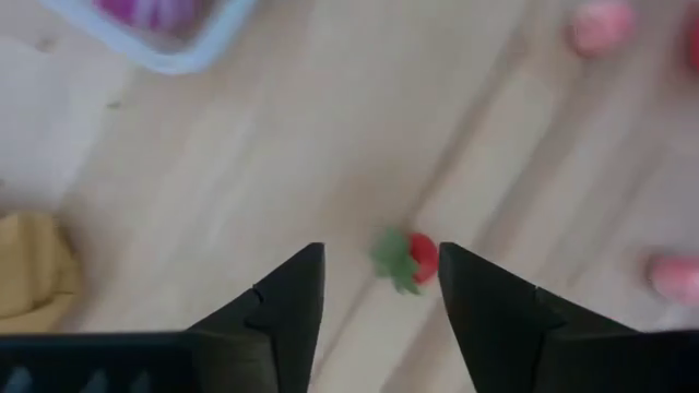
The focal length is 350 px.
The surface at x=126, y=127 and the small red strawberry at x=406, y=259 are 190 mm apart.
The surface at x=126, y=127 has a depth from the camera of 213 mm.
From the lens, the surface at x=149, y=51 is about 161 mm away.
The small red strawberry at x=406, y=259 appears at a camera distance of 220 mm.
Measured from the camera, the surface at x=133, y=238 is 219 mm away.
